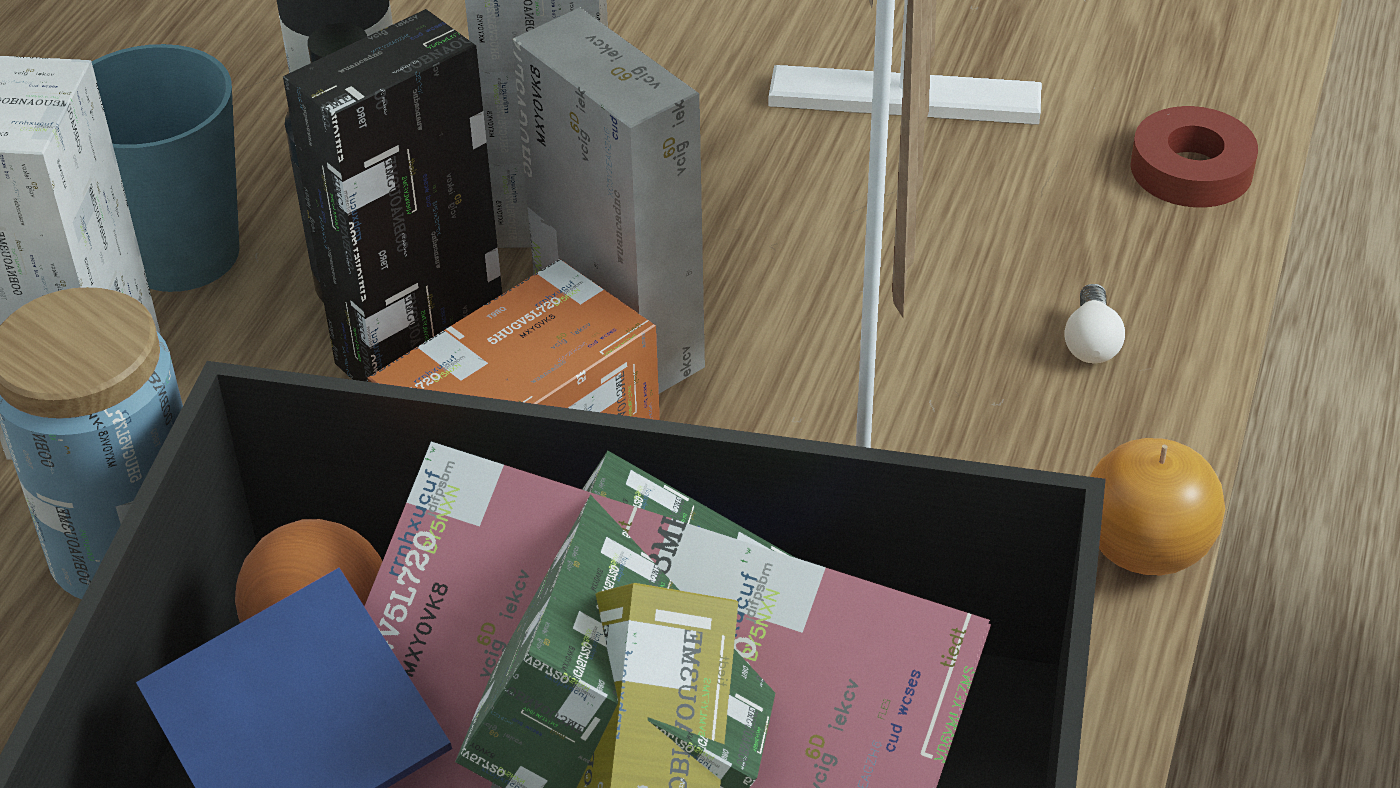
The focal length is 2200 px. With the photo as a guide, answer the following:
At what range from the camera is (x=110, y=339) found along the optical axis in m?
0.97

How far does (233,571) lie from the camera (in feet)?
3.39

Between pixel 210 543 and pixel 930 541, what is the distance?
0.33 metres

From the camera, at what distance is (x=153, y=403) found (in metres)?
0.97

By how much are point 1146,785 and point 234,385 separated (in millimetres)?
440

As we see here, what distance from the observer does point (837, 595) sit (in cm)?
87.0

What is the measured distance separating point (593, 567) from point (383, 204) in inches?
10.84

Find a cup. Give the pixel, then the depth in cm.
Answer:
(178, 169), 113.6 cm

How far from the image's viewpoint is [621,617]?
2.698 feet

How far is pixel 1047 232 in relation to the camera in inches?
48.29

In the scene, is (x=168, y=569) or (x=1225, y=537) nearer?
(x=168, y=569)

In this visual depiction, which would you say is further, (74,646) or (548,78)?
(548,78)

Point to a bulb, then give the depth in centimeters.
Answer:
(1094,327), 112.9 centimeters

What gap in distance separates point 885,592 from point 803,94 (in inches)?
19.91

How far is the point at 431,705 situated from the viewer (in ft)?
2.91

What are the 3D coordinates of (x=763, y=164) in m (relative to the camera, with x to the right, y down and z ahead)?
(0.037, -0.133, 1.274)

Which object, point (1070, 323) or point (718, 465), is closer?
point (718, 465)

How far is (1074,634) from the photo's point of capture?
2.841ft

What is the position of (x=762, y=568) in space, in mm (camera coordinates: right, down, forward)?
(25, 70, 879)
